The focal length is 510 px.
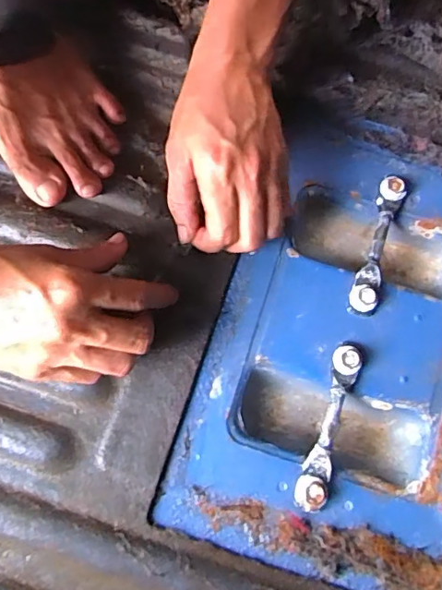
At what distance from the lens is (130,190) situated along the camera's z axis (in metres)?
0.424

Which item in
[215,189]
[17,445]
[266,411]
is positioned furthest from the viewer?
[266,411]

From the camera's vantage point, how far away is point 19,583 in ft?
1.196

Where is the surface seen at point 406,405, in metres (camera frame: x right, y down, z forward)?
(0.143, 0.085, 0.395)

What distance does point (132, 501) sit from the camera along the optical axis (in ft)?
1.246

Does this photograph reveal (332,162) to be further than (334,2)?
Yes

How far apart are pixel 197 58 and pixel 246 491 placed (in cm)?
31.6

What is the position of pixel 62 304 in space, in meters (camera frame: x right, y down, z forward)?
(-0.097, 0.005, 0.319)

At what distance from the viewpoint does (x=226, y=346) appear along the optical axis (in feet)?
1.332

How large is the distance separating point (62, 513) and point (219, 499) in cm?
11.1

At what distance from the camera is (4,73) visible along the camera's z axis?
0.388 meters

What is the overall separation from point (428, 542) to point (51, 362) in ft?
0.968

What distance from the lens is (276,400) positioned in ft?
1.397

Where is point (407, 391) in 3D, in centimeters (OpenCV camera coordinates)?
(14.5, 7.5, 39.8)

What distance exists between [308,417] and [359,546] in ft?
0.320

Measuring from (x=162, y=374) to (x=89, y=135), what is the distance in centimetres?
20.3

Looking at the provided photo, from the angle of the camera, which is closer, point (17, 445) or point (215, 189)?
point (215, 189)

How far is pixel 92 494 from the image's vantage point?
1.245 ft

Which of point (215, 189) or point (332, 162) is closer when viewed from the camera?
point (215, 189)

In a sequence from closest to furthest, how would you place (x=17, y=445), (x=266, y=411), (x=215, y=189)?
(x=215, y=189) → (x=17, y=445) → (x=266, y=411)

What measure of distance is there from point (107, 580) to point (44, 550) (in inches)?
1.90

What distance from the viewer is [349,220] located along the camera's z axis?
0.443 metres

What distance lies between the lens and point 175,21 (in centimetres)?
45.2
